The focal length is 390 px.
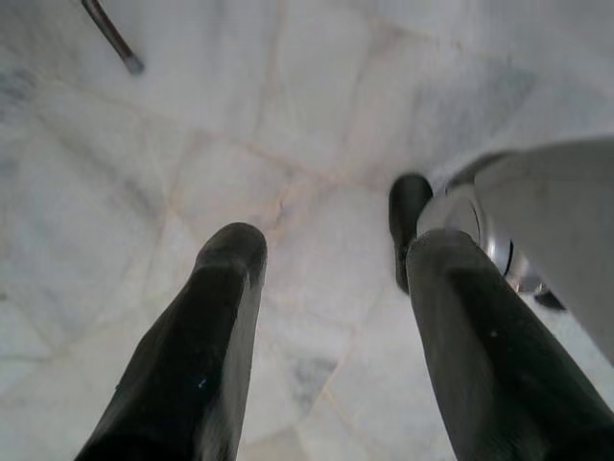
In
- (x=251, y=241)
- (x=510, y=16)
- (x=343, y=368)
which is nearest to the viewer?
(x=251, y=241)

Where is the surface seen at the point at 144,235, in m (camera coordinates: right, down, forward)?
(-0.290, 0.015, 0.664)

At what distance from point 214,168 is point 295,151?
0.452 ft

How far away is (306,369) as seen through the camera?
0.652m

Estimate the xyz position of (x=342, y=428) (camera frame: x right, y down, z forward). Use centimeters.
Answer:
(5.3, 35.1, 66.4)

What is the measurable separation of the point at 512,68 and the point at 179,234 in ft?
1.884

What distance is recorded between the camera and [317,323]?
2.094ft

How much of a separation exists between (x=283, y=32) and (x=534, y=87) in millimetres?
376

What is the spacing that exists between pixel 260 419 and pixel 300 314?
0.216 m

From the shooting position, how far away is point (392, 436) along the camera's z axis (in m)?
0.649

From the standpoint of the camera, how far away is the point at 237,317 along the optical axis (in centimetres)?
6.7

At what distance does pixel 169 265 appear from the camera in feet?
2.182

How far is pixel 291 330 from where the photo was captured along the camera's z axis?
647 millimetres

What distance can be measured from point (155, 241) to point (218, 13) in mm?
382

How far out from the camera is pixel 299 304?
638mm

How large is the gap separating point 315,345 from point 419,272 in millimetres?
583

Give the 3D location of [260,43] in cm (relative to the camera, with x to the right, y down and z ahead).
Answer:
(-7.8, -28.2, 59.0)

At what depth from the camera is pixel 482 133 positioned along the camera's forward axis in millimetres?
567

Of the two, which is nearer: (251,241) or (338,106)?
(251,241)

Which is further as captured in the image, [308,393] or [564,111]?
[308,393]

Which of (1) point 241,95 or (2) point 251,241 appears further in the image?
(1) point 241,95

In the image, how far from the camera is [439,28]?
0.554 metres

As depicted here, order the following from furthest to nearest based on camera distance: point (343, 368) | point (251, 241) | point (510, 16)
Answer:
point (343, 368) > point (510, 16) > point (251, 241)
